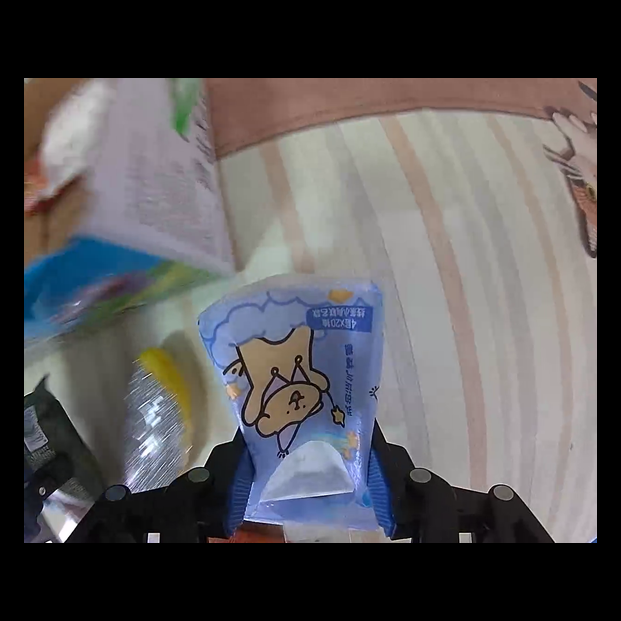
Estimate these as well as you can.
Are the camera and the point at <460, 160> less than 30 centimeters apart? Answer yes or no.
Yes
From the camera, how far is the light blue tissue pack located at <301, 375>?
Roughly 8.4 centimeters
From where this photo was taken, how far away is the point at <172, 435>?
Roughly 15.0 centimeters
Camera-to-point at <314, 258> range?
Roughly 16.9 centimeters
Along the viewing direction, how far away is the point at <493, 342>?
Roughly 15.4 centimeters
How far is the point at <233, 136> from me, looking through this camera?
Roughly 17.5 centimeters
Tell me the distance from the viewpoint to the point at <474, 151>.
Roughly 15.7 centimeters
